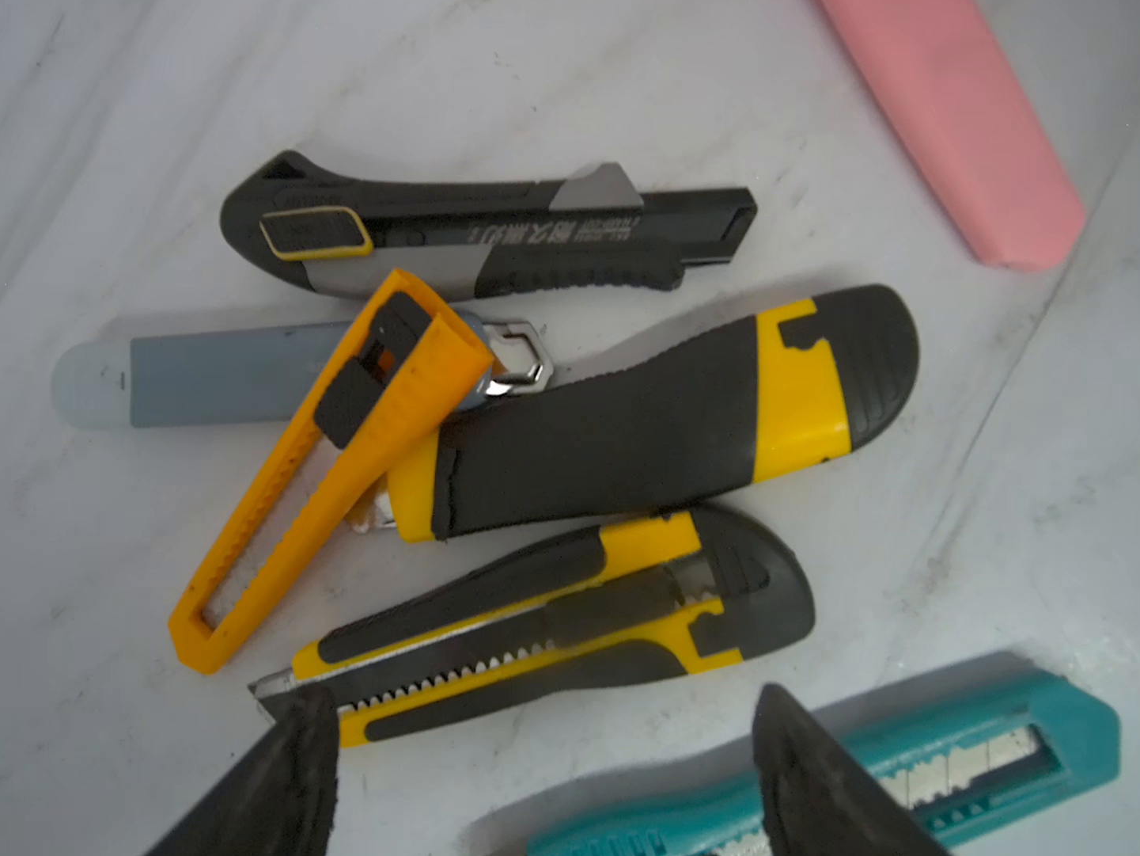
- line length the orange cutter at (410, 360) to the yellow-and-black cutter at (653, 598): 84 mm
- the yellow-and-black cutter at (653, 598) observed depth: 136 mm
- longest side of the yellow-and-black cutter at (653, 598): 160 mm
